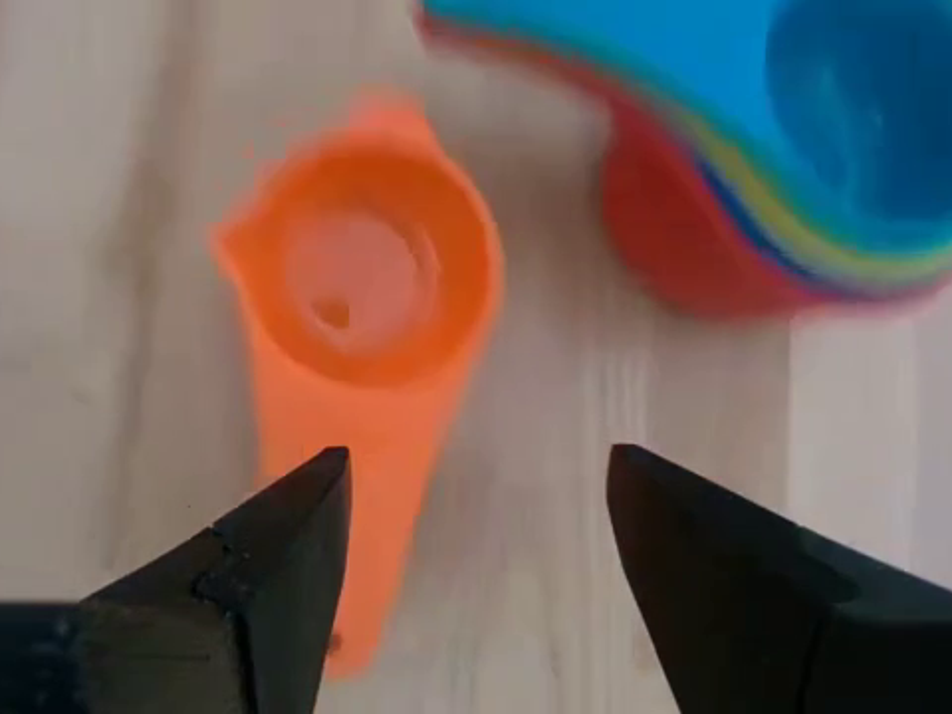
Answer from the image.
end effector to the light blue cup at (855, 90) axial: 2.9 in
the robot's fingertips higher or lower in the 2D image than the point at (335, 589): Higher
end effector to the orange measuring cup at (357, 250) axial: 2.7 in
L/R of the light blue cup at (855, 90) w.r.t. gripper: Right
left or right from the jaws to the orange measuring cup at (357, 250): Left
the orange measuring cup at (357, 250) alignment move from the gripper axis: 1.0 in left; 1.0 in up
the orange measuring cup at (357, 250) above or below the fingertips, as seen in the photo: Above
